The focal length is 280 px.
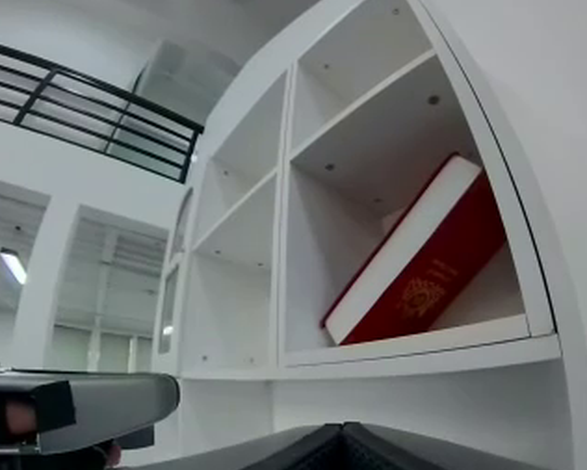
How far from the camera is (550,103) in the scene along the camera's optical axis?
0.341 meters

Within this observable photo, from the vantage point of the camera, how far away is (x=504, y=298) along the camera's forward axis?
1.036 feet

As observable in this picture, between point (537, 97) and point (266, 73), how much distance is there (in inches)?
65.67

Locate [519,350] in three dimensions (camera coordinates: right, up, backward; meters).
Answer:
(0.134, -0.066, -0.125)

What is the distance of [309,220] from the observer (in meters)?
0.422

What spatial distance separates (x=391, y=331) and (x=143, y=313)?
420.8 centimetres

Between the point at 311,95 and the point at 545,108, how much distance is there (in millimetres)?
438

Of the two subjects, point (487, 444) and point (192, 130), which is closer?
point (487, 444)

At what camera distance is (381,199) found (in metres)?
0.510

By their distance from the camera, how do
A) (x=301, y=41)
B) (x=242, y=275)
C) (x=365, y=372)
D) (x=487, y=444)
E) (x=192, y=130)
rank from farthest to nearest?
(x=192, y=130) > (x=301, y=41) > (x=242, y=275) > (x=487, y=444) > (x=365, y=372)

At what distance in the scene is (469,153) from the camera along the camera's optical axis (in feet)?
1.253

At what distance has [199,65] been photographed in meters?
3.534

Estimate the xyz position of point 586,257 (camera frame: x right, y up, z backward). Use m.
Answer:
(0.375, -0.014, -0.246)

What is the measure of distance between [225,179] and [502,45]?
810mm

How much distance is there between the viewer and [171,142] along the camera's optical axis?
294.0 centimetres

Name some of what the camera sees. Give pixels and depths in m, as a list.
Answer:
- book (420, 262): 0.274 m

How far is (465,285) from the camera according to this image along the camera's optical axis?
1.178 ft

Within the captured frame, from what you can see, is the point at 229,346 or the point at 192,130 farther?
the point at 192,130
